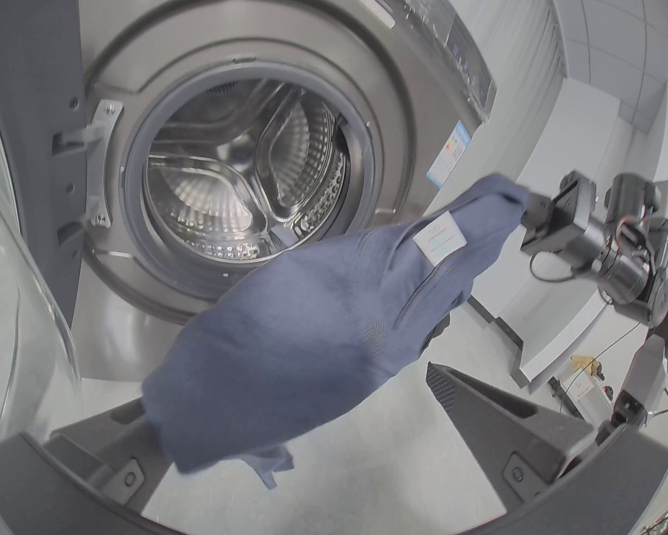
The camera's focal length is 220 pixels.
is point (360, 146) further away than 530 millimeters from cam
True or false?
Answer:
False.
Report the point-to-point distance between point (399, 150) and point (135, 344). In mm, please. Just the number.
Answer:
526
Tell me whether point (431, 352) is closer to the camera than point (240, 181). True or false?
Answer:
False.
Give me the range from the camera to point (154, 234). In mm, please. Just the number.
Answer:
211
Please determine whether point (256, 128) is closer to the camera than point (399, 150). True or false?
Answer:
False.
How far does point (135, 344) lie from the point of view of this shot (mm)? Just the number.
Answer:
273
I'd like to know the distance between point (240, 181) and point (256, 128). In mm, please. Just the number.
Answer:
134
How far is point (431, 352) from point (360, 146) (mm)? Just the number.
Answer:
1124
